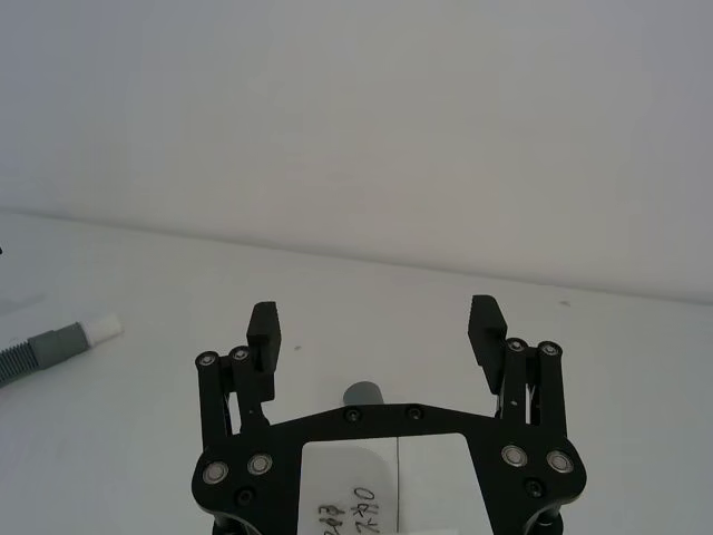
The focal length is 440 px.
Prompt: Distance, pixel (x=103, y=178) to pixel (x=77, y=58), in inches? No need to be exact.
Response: About 5in.

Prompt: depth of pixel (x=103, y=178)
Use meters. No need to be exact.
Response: Maybe 0.48m.

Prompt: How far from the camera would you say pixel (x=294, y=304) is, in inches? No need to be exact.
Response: 16in or so.

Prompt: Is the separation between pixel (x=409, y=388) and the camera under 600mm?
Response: yep

